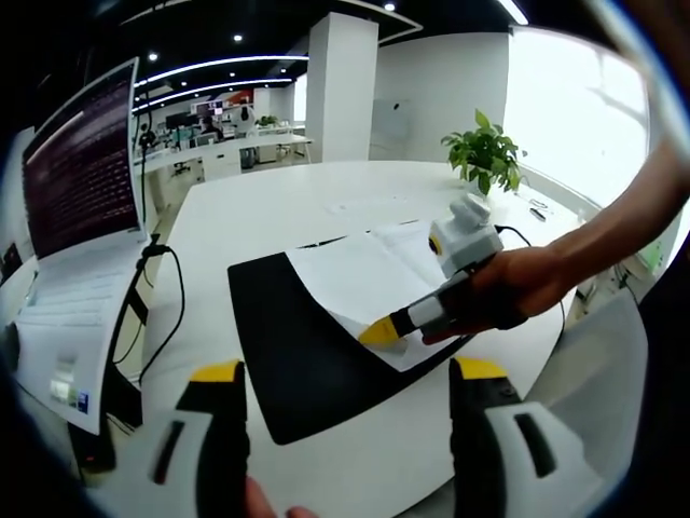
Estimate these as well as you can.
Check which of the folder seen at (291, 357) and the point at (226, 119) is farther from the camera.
My answer is the point at (226, 119).

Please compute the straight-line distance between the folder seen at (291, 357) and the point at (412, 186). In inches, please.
Around 31.9 in, point to point.

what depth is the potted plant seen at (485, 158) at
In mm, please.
The depth is 756 mm.

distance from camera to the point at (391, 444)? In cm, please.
Looks like 17.1 cm.

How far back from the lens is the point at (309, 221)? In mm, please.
Roughly 546 mm from the viewpoint.

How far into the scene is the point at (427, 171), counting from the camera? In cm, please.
Around 116.3 cm.

